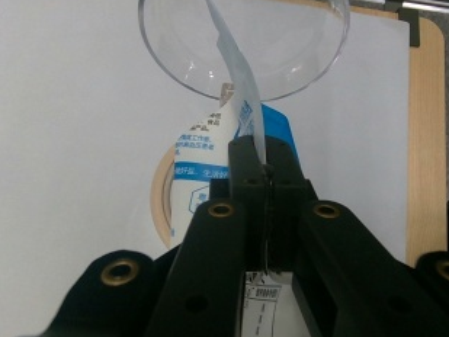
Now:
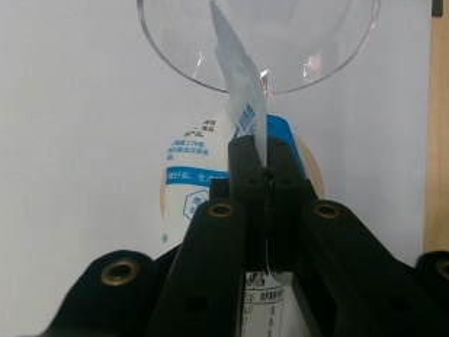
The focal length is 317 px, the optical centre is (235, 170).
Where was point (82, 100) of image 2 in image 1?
[81, 112]
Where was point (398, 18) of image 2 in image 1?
[380, 46]
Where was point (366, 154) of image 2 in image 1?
[351, 170]
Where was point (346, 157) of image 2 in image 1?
[332, 172]
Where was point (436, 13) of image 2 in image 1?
[414, 44]
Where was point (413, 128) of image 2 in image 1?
[395, 147]
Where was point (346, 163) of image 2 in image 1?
[332, 178]
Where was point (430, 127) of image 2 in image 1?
[411, 146]
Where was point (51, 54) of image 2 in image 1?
[54, 68]
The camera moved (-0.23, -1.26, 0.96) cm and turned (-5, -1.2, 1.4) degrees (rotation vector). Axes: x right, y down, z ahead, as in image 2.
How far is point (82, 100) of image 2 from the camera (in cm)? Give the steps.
In image 1: (81, 112)
Lens distortion: small
Without the rotation = (81, 112) rotated by (5, 1.2, -1.4) degrees = (85, 87)
Parallax in y = 87 - 100 = -13 px
Pixels from centre = 87 - 170 = -83 px
Depth = (focal length · move down - pixels from centre · move ahead) / parallax = (317 · (-1.26) - (-83) · 0.96) / (-13) = (-399.42 - (-79.68)) / (-13) = -319.74 / (-13) = 24.6 cm
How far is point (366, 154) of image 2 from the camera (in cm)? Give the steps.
In image 1: (351, 170)
Lens distortion: small
Without the rotation = (351, 170) rotated by (5, 1.2, -1.4) degrees = (359, 139)
Parallax in y = 139 - 154 = -15 px
Pixels from centre = 139 - 170 = -31 px
Depth = (focal length · move down - pixels from centre · move ahead) / parallax = (317 · (-1.26) - (-31) · 0.96) / (-15) = (-399.42 - (-29.76)) / (-15) = -369.66 / (-15) = 24.6 cm
